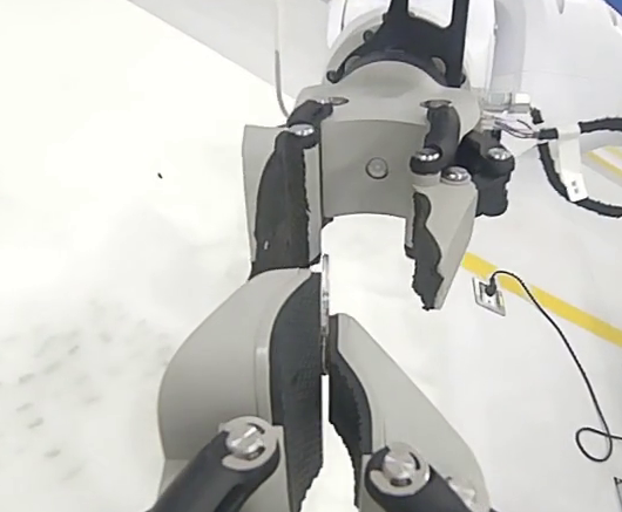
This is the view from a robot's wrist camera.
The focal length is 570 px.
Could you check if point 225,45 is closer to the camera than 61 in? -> No
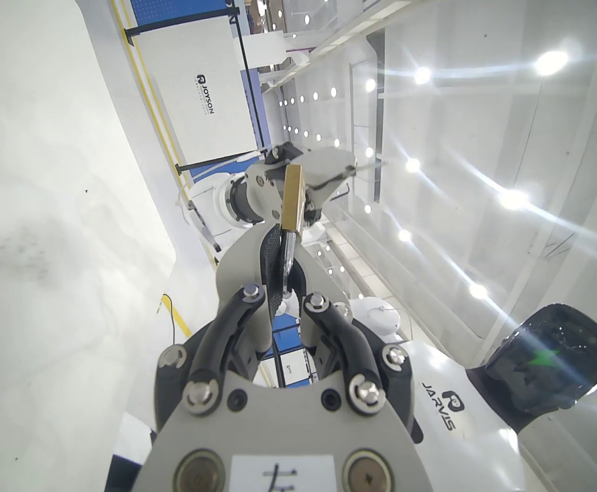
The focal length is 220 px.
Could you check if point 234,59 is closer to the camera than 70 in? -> No
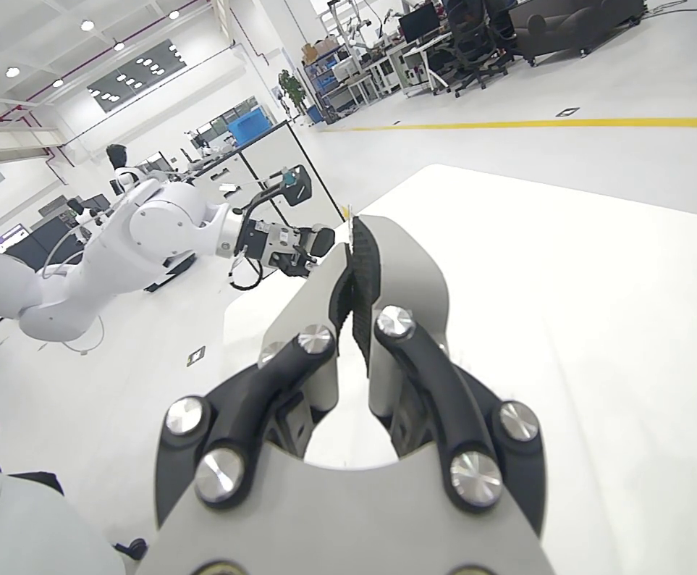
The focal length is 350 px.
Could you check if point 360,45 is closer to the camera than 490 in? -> Yes
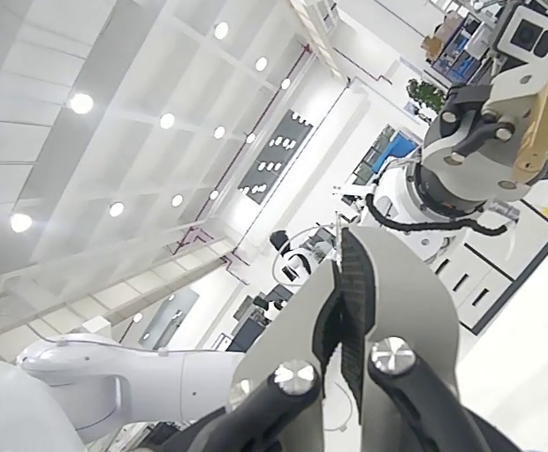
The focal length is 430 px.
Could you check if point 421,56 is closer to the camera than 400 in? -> Yes
